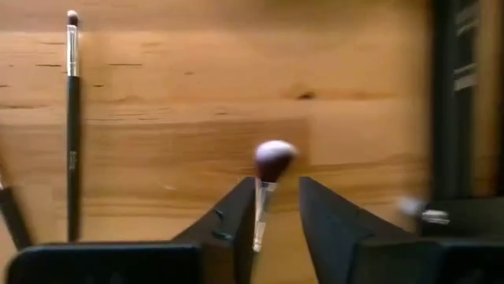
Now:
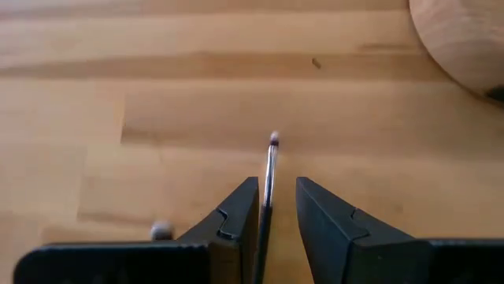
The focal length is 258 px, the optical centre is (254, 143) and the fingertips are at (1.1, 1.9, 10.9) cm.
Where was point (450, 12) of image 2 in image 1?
out of view
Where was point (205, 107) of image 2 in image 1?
out of view
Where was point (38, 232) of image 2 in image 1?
out of view
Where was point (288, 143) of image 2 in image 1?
[90, 23]
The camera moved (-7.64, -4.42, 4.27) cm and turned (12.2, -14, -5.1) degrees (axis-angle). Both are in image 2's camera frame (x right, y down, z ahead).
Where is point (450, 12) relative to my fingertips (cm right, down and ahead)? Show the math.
In image 1: out of view, so can't triangulate
Depth by eye ~ 12.5 cm
Right of the camera = (x - centre x) * depth / focal length = (450 - 254) * 12.5 / 258 = 9.5 cm
Down from the camera = (y - centre y) * depth / focal length = (12 - 143) * 12.5 / 258 = -6.3 cm
From the fingertips = (right, down, depth) - fingertips = (9.5, -6.3, 12.5) - (1.1, 1.9, 10.9) = (8.4, -8.2, 1.6) cm
Between the fingers? no
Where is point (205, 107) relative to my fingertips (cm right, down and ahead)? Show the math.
In image 1: out of view, so can't triangulate
Depth by eye ~ 16.1 cm
Right of the camera = (x - centre x) * depth / focal length = (205 - 254) * 16.1 / 258 = -3.1 cm
Down from the camera = (y - centre y) * depth / focal length = (107 - 143) * 16.1 / 258 = -2.2 cm
From the fingertips = (right, down, depth) - fingertips = (-3.1, -2.2, 16.1) - (1.1, 1.9, 10.9) = (-4.2, -4.1, 5.2) cm
Between the fingers? no
